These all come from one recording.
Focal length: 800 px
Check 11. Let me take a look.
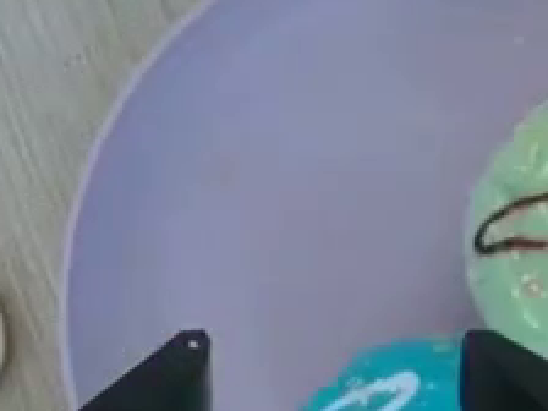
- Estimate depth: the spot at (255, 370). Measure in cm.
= 22.1
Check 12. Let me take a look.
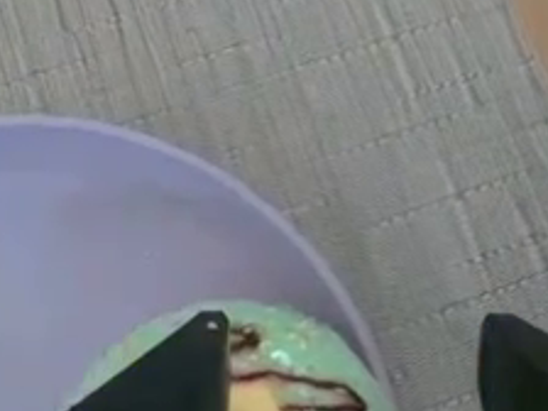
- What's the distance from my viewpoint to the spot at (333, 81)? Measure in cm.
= 25.5
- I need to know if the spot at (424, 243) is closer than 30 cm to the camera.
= yes
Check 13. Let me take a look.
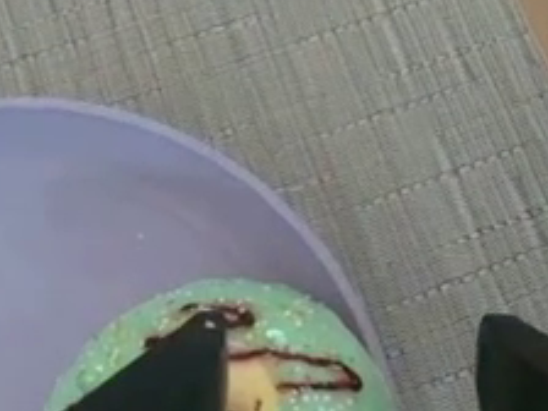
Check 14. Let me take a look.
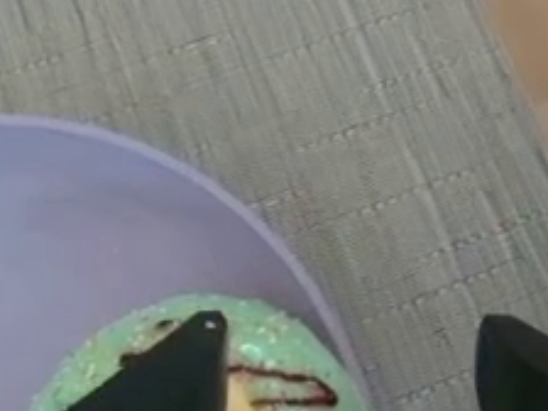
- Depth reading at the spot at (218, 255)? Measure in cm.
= 22.2
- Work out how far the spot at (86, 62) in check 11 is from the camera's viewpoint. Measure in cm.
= 25.9
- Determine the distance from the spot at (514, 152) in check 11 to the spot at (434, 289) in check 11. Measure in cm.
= 4.7
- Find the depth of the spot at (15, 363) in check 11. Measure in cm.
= 25.1
